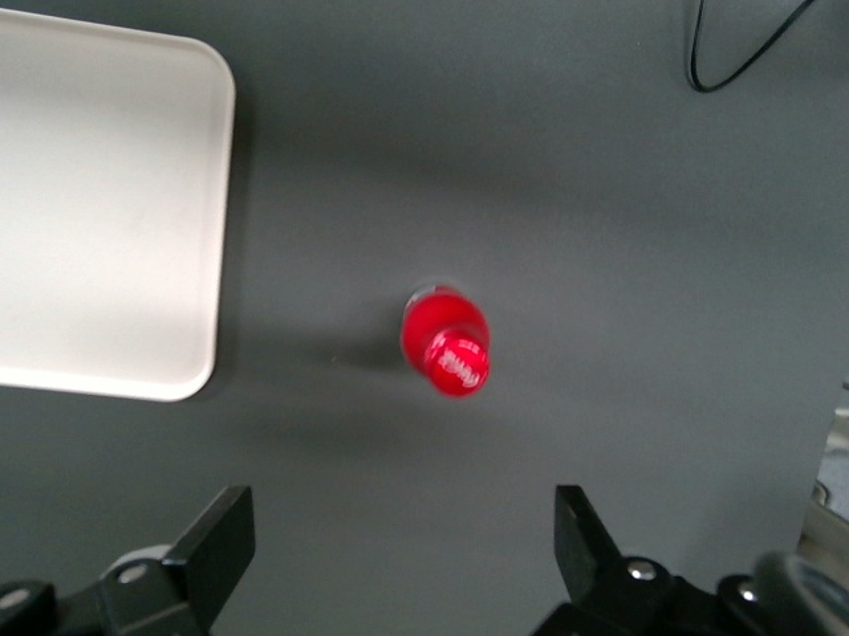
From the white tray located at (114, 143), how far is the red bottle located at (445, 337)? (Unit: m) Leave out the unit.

0.307

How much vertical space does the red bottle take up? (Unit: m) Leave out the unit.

0.179

